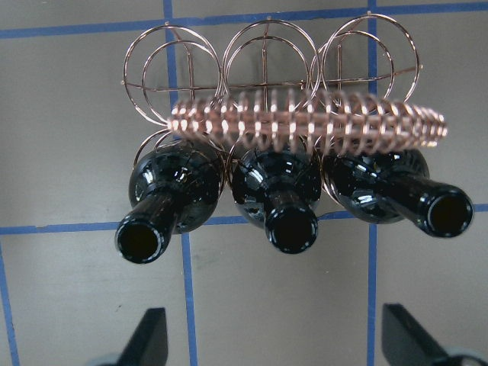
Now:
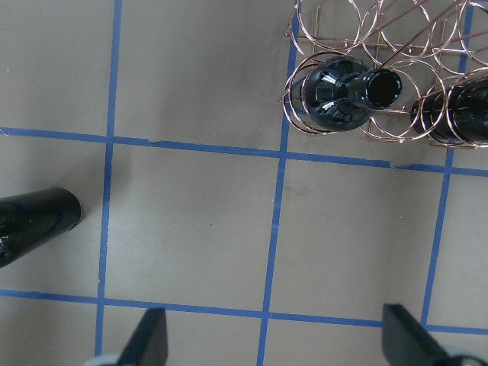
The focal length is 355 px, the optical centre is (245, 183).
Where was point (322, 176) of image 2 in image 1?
[232, 239]
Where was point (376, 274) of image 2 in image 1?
[309, 336]
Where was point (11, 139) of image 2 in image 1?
out of view
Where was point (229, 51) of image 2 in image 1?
[102, 118]
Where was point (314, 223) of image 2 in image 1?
[231, 291]
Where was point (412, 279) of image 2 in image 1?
[350, 336]
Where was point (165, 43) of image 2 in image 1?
[31, 120]
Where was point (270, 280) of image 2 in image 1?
[194, 355]
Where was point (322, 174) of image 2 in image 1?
[231, 238]
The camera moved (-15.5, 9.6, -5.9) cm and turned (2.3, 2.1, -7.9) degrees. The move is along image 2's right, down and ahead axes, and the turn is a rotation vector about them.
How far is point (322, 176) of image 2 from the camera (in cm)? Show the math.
In image 1: (232, 239)
Lens distortion: small
With the camera's turn undone = (232, 239) rotated by (-2.3, -2.1, 7.9) degrees = (210, 251)
Shift in x = 210 − 322 = -112 px
Pixels from centre = 210 − 245 = -35 px
Depth = (focal length × move right − pixels from centre × move ahead) / shift = (355 × (-15.5) − (-35) × (-5.9)) / (-112) = (-5502.5 − 206.5) / (-112) = -5709 / (-112) = 51.0 cm
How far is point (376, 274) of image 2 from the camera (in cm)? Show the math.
In image 1: (309, 336)
Lens distortion: small
With the camera's turn undone = (309, 336) rotated by (-2.3, -2.1, 7.9) degrees = (274, 359)
Shift in x = 274 − 376 = -102 px
Pixels from centre = 274 − 245 = 29 px
Depth = (focal length × move right − pixels from centre × move ahead) / shift = (355 × (-15.5) − 29 × (-5.9)) / (-102) = (-5502.5 − (-171.1)) / (-102) = -5331.4 / (-102) = 52.3 cm
